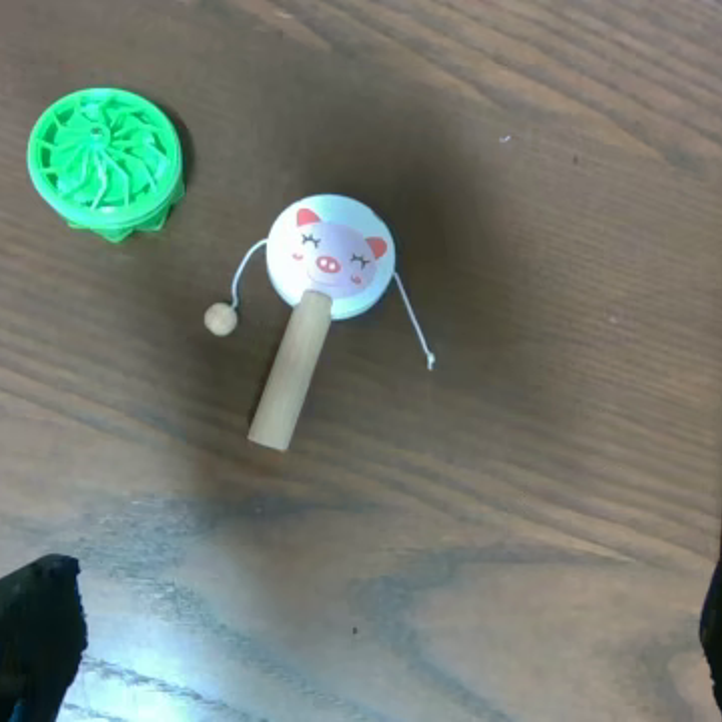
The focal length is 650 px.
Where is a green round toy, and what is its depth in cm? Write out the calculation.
Pixel: (105, 149)
Edges: (40, 117), (172, 205)
Span in the image = sqrt((172 - 40)^2 + (205 - 117)^2) = 159 px
True span: about 5.4 cm
Distance from the camera = focal length * true span / span in the image = 650 * 5.4 / 159 = 22.1 cm
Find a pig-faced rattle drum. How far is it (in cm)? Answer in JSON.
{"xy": [331, 253], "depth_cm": 25.1}
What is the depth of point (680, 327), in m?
0.286
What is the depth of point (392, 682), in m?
0.236
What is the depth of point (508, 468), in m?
0.260
